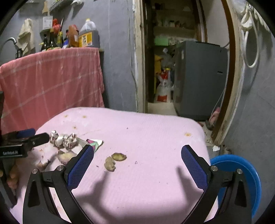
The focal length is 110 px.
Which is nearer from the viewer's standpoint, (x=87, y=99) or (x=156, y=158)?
(x=156, y=158)

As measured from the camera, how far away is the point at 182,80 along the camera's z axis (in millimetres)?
936

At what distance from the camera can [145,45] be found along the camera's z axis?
593 millimetres

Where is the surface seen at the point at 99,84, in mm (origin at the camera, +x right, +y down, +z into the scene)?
(-220, -181, 587)

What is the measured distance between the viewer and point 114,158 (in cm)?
16.3

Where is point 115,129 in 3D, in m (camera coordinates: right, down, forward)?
(-0.048, 0.033, 0.239)

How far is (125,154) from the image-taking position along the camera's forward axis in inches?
6.78

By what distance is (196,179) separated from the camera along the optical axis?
0.066m

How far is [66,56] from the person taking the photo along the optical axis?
0.314m

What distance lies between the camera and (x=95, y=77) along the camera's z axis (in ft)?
1.773

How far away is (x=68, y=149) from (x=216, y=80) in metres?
1.193

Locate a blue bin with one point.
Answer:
[252,180]

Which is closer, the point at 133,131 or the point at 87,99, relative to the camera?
the point at 133,131

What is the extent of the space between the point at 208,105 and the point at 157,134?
1027 mm

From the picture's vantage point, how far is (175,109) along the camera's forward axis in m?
1.288

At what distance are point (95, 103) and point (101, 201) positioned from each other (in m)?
0.547

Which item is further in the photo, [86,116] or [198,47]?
[198,47]

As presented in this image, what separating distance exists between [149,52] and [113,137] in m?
1.352
